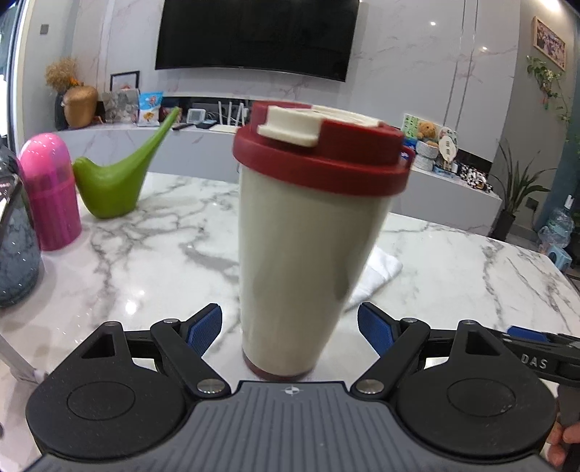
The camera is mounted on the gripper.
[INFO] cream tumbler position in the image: (304,261)
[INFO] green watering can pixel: (116,182)
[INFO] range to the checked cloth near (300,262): No checked cloth visible.
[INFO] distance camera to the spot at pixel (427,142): 1387 millimeters.
